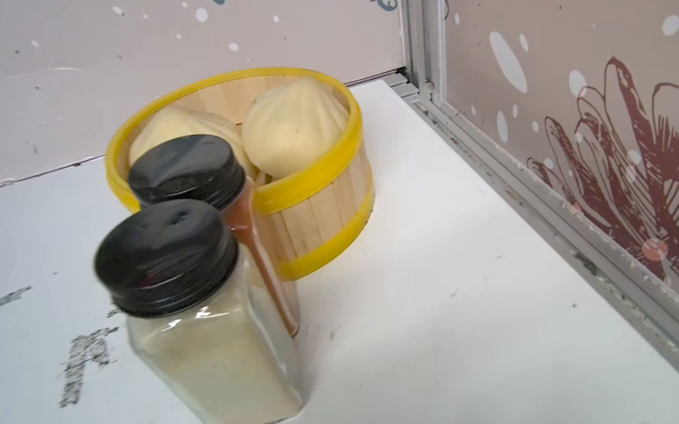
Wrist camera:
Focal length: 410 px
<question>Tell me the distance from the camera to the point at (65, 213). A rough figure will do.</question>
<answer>38 centimetres</answer>
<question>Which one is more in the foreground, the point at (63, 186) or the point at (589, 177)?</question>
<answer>the point at (589, 177)</answer>
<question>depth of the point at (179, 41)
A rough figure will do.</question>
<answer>45 centimetres</answer>
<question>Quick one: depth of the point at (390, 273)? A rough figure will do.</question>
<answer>27 centimetres</answer>
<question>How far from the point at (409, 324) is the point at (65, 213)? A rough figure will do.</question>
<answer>30 centimetres</answer>
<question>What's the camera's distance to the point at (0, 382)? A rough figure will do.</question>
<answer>27 centimetres</answer>
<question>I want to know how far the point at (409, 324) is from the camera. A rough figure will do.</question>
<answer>23 centimetres</answer>
